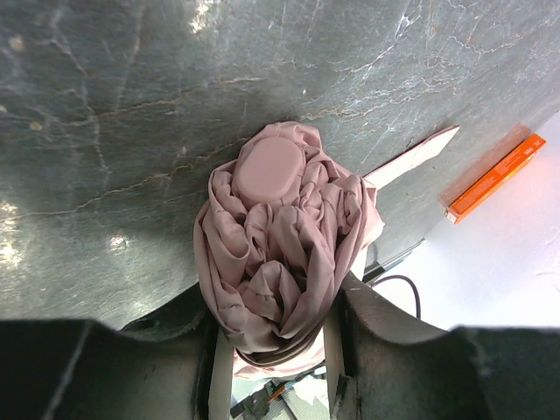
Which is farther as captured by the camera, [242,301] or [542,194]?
[542,194]

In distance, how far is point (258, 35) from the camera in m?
0.08

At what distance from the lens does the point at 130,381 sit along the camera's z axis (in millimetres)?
46

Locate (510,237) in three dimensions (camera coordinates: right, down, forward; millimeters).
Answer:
(432, 51, 651)

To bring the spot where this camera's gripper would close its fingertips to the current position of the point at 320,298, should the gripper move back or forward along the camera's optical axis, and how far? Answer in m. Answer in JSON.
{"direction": "back", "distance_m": 0.058}

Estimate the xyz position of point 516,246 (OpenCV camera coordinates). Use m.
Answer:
(0.441, 0.067, 0.647)

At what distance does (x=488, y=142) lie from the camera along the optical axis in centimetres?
35.7

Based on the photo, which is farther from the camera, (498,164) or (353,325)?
(498,164)

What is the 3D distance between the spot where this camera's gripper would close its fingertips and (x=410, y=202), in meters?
0.23

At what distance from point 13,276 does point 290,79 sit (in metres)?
0.09

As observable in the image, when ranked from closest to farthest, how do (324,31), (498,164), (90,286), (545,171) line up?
(324,31) → (90,286) → (498,164) → (545,171)

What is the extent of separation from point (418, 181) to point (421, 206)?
0.400 feet

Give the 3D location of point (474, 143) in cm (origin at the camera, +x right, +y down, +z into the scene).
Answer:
(17.7, -6.3, 31.9)

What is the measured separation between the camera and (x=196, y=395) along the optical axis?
0.07 meters

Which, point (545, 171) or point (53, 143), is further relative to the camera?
point (545, 171)

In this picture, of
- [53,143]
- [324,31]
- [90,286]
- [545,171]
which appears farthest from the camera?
[545,171]

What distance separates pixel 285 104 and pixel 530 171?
681 millimetres

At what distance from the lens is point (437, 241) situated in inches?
29.15

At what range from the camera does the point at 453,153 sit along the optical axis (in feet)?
0.95

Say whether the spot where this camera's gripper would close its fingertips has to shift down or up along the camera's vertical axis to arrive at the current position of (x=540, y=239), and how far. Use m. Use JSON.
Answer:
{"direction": "down", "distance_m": 0.032}

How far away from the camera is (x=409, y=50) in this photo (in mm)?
120

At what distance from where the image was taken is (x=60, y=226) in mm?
82

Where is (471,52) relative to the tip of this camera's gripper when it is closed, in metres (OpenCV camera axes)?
(0.086, -0.092, 0.005)

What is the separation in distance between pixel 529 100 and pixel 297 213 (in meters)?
0.34

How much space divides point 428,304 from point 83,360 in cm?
84.3

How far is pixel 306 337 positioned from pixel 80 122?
77 millimetres

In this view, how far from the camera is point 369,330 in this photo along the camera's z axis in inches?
2.43
